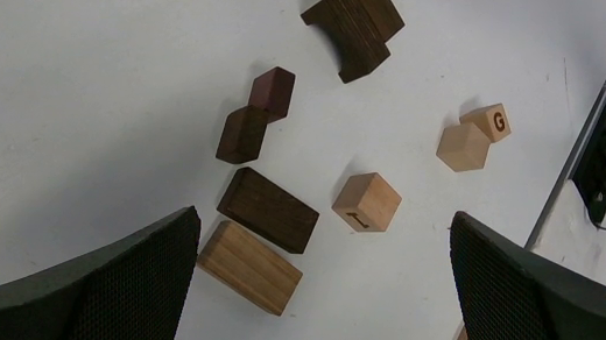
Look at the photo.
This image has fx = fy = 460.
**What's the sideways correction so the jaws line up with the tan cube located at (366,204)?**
2.2cm to the right

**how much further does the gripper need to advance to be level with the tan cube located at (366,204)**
~9.0cm

